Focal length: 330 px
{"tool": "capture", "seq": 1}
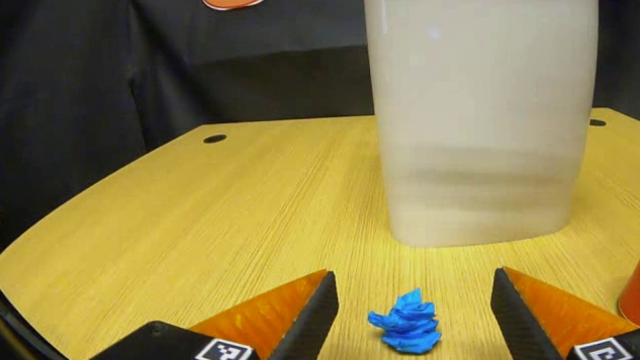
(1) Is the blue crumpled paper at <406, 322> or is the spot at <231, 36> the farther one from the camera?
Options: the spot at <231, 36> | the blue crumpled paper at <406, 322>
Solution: the spot at <231, 36>
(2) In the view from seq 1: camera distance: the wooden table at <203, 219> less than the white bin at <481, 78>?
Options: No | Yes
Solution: No
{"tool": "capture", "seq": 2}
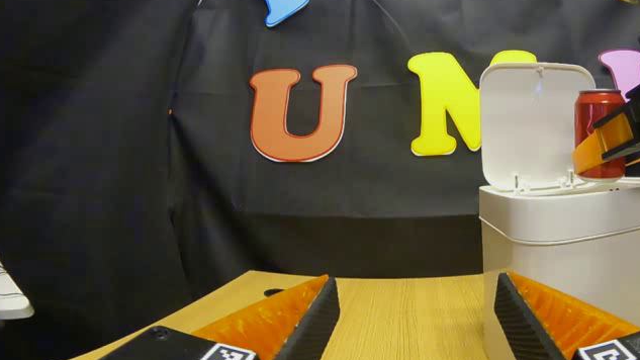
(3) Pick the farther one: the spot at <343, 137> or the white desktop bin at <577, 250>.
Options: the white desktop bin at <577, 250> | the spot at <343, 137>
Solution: the spot at <343, 137>
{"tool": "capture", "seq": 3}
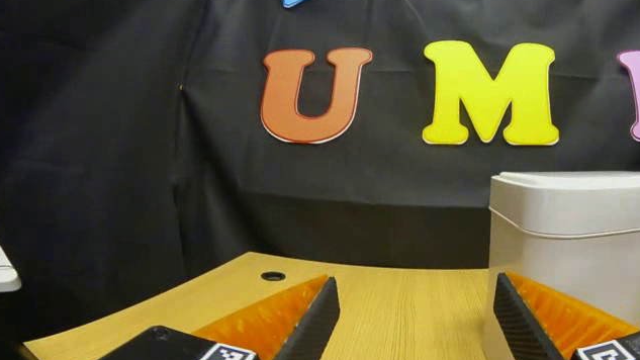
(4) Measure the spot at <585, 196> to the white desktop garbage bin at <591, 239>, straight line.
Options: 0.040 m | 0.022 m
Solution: 0.040 m
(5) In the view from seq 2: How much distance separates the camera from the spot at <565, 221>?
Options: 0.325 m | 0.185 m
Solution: 0.185 m
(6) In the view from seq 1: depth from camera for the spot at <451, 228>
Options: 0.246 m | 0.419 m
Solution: 0.246 m
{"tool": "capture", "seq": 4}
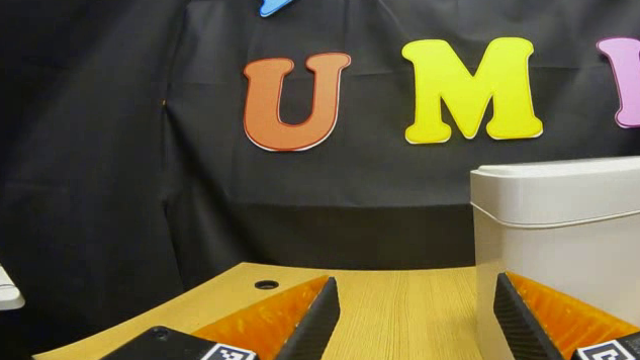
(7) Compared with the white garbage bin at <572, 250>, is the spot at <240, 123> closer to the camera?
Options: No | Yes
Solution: No
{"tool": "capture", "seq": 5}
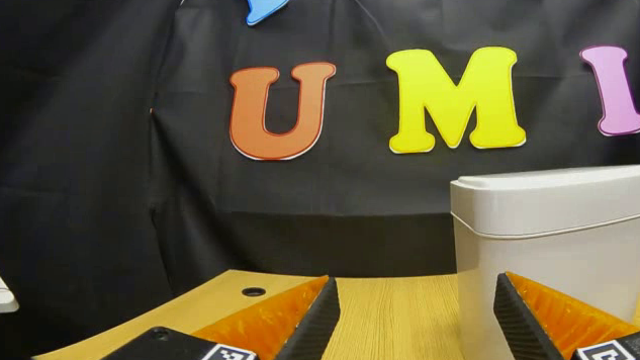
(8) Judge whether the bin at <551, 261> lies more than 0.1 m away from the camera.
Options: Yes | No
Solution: Yes
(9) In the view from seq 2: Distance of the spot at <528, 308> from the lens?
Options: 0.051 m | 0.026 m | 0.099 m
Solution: 0.099 m
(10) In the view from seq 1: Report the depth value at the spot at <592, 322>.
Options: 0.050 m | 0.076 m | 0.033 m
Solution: 0.076 m
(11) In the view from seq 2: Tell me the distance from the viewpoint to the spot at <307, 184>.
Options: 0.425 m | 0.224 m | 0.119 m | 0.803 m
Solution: 0.803 m
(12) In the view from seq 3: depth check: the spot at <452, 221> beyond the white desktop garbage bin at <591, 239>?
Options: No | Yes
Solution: Yes
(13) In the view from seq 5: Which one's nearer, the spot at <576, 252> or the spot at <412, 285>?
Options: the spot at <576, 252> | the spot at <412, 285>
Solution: the spot at <576, 252>
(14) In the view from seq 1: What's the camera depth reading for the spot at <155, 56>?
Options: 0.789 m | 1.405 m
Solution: 0.789 m
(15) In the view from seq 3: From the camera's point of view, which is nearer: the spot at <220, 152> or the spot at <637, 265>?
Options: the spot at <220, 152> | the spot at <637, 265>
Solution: the spot at <637, 265>
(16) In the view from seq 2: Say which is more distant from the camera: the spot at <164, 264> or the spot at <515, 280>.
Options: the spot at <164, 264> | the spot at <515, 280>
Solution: the spot at <164, 264>
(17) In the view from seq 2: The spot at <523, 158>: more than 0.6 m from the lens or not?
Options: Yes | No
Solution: No
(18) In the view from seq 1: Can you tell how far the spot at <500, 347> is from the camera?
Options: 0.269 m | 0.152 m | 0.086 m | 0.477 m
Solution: 0.152 m
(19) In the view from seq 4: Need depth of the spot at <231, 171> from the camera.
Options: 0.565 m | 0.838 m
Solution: 0.838 m
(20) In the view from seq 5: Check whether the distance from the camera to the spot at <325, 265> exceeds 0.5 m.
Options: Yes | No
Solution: Yes
